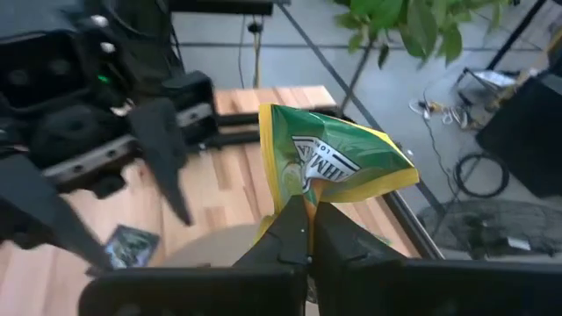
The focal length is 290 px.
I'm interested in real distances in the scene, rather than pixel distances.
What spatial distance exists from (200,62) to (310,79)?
0.923m

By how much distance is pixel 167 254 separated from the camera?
399 millimetres

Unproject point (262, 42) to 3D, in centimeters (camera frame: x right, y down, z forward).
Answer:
(-14.8, -112.9, 274.3)

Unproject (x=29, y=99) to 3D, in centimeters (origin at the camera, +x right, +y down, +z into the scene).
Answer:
(-13.7, -3.3, 15.5)

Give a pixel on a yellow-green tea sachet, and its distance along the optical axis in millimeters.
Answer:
[329, 162], 95 millimeters

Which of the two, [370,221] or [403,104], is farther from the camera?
[403,104]

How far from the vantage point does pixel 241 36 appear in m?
2.733

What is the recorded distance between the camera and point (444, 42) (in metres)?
0.319

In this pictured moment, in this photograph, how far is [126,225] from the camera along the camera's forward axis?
417 millimetres

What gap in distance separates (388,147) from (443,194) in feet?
6.396

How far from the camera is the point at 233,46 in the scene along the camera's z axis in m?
2.594

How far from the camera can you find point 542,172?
6.062 feet

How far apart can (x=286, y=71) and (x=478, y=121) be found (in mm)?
1644

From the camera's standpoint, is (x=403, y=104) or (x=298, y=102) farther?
(x=403, y=104)

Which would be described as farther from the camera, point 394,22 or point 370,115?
point 370,115

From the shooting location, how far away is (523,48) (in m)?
3.355

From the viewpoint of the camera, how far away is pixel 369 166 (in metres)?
0.094

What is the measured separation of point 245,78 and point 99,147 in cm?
217.9
